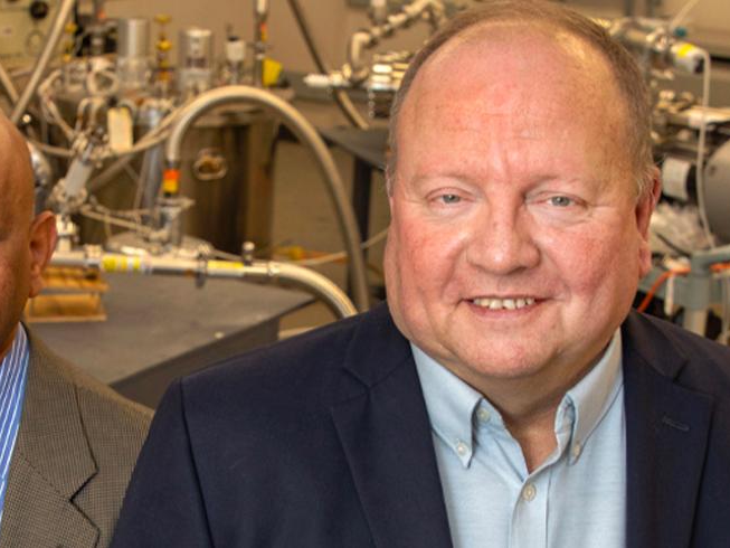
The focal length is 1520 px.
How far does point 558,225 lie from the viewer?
1084mm

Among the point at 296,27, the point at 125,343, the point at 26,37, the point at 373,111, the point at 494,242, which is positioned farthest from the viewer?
the point at 296,27

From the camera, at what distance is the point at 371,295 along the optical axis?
4494mm

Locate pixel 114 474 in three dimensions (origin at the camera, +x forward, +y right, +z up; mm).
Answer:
(1443, -239, -192)

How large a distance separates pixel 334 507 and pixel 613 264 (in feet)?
0.87

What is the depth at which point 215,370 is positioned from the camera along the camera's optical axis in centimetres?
118

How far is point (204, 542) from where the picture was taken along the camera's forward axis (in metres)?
1.11

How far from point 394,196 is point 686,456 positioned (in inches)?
12.3

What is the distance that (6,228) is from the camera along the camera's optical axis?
1.44 m

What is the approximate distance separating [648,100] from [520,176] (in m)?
0.16

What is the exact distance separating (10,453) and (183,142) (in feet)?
10.1

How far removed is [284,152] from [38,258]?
5.60m

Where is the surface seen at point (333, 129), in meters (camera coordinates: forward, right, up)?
(4.41, -0.09, 0.42)

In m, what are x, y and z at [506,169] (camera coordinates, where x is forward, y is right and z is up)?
(1.07, 0.10, 0.07)

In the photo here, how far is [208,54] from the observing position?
4.26m

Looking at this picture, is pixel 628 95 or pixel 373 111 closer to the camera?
pixel 628 95

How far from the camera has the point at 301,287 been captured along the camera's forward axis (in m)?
2.85

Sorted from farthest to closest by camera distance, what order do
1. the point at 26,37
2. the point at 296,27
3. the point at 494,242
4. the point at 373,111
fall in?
the point at 296,27
the point at 26,37
the point at 373,111
the point at 494,242

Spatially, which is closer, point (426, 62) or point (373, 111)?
point (426, 62)

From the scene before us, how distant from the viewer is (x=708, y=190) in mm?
2924

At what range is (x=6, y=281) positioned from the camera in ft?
4.72

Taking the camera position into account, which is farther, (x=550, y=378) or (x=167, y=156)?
(x=167, y=156)

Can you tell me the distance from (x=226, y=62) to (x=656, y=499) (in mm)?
3265
